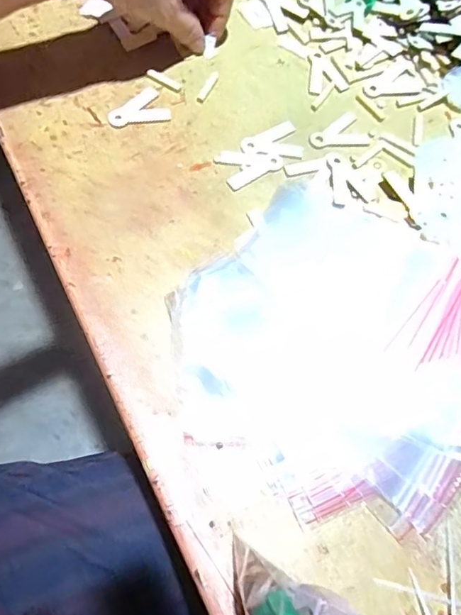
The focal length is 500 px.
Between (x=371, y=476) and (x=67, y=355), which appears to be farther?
(x=67, y=355)

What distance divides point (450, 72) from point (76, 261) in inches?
13.21

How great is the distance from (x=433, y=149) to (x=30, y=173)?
300 mm

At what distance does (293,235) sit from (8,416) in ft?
2.648

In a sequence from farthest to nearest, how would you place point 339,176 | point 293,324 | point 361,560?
point 339,176
point 293,324
point 361,560

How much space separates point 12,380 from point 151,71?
76.8cm

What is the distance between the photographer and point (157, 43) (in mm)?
411

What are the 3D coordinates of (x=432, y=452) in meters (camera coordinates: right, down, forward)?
(0.121, 0.088, 0.311)

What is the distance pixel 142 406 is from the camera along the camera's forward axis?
0.301m

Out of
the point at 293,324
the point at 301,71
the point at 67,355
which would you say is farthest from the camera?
the point at 67,355

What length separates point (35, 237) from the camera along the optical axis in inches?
42.71

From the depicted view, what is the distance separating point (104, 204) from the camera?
1.158 ft

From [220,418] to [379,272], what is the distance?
146 millimetres

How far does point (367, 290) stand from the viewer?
34.1cm

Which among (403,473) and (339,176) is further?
(339,176)

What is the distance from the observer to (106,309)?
0.322 metres

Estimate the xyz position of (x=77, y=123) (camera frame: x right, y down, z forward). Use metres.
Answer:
(-0.115, -0.138, 0.377)

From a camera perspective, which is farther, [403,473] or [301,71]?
[301,71]

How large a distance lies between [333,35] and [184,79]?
0.134m

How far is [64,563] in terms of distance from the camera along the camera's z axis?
348 mm

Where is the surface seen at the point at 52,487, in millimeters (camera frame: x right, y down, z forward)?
(-138, 141, 377)

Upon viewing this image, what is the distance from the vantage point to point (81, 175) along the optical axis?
360mm

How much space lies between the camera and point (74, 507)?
36.8 centimetres
